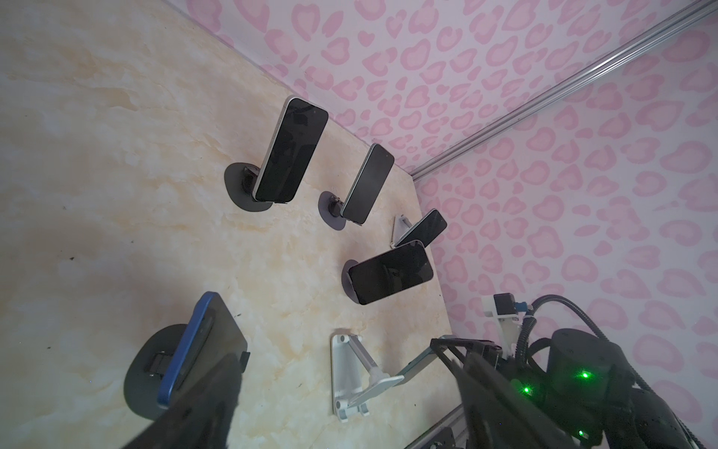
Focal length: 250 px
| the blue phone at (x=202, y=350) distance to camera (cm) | 18.4 |
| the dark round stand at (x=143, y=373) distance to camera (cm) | 24.7 |
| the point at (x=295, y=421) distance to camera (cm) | 34.0 |
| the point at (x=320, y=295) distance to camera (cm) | 44.5 |
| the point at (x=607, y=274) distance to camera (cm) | 62.1 |
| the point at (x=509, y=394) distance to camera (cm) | 7.2 |
